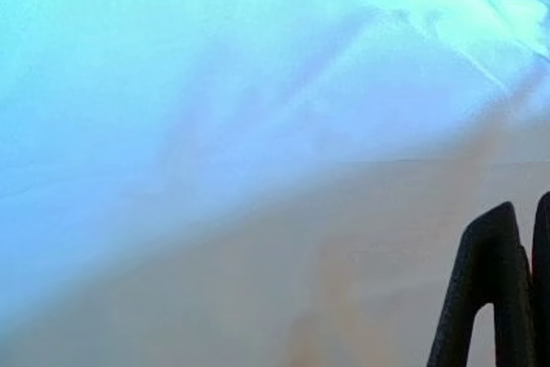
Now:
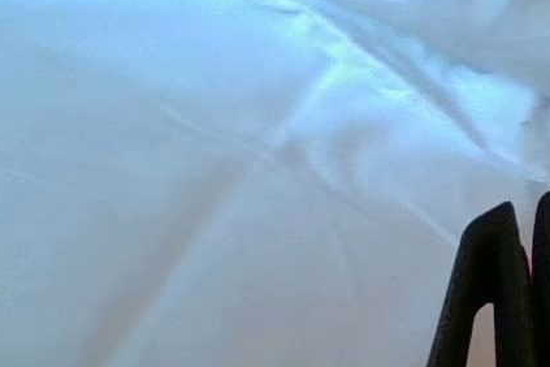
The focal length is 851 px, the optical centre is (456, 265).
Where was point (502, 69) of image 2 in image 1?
out of view
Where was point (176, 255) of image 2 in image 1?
[340, 45]
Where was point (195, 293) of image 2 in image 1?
[350, 63]
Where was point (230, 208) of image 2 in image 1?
[369, 30]
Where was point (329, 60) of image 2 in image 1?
out of view
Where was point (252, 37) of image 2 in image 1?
out of view
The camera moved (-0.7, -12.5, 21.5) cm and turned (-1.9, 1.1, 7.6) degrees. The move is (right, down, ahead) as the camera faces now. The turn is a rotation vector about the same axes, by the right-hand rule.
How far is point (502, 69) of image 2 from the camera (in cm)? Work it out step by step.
In image 1: out of view, so can't triangulate
Estimated depth ~ 31.7 cm
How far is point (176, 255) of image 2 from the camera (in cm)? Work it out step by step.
In image 1: (340, 45)
Lens distortion: small
Corrected for the turn = (340, 45) rotated by (1.9, -1.1, -7.6) degrees = (292, 33)
Parallax in y = 33 - 255 = -222 px
Pixels from centre = 33 - 265 = -232 px
Depth = (focal length * move down - pixels from centre * move ahead) / parallax = (851 * (-12.5) - (-232) * 21.5) / (-222) = (-10637.5 - (-4988)) / (-222) = -5649.5 / (-222) = 25.4 cm
